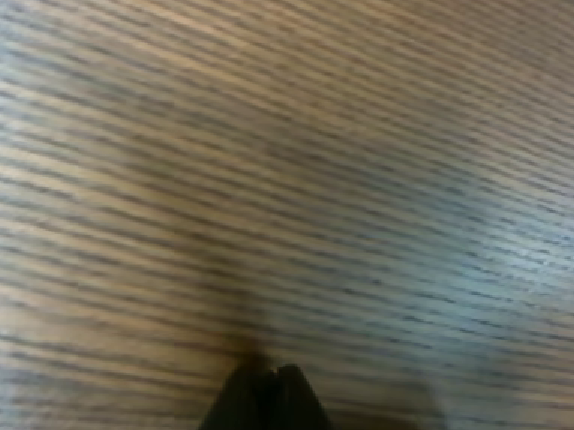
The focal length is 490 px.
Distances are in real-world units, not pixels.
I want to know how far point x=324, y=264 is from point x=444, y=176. 0.032 m
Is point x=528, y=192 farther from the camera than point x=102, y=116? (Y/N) Y
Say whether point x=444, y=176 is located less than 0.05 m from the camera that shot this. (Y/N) N
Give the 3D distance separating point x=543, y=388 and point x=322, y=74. 0.095 m
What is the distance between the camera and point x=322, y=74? 0.094 m
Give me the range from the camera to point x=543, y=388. 0.122 m
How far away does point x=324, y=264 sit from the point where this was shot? 0.100 m
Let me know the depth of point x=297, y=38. 0.091 m
